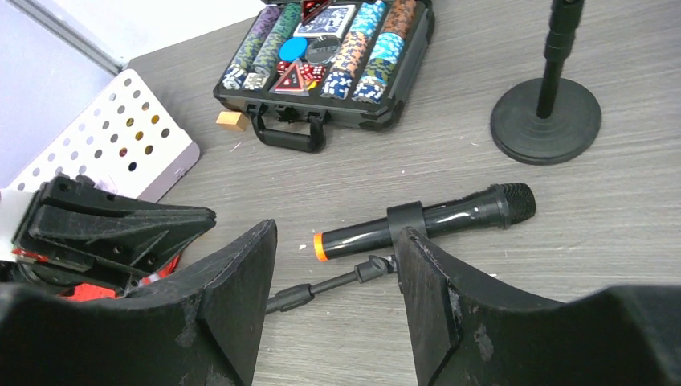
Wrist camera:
If the camera rolled a full turn around its lens axis, which side of the image would the glossy black cylindrical microphone be on, right or left? right
Is a small rightward camera yaw a good way to centre the black stand at [544, 130]? yes
With sorted(objs, key=lambda o: -o.x), would the glossy black cylindrical microphone appear after or before a detection at the image's centre column? before
